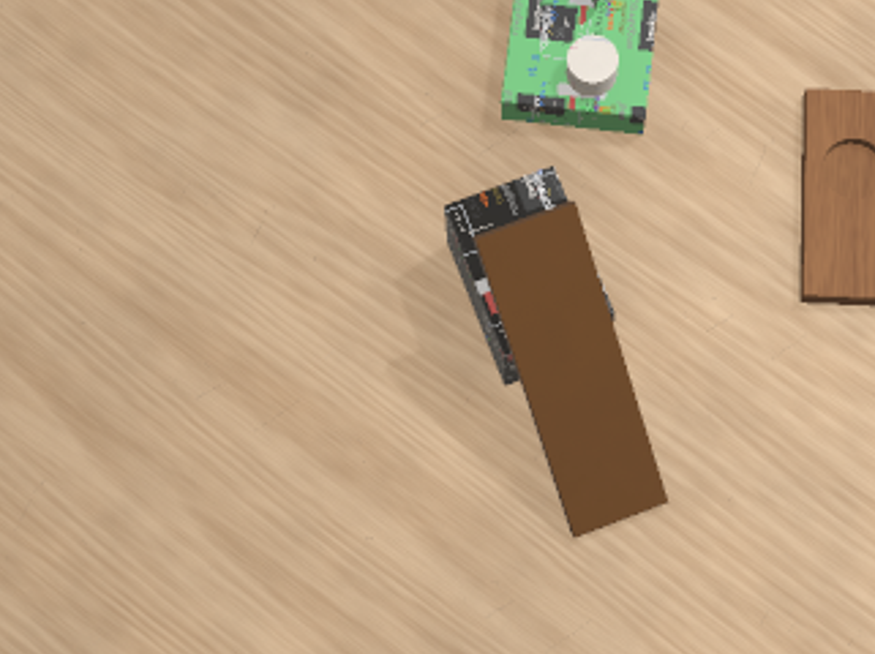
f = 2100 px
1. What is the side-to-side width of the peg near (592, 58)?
About 2.4cm
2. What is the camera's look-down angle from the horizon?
About 73 deg
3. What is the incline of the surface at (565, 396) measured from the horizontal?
About 34 deg
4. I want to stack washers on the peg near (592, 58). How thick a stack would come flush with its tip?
About 1.7cm
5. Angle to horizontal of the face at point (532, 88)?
About 1 deg
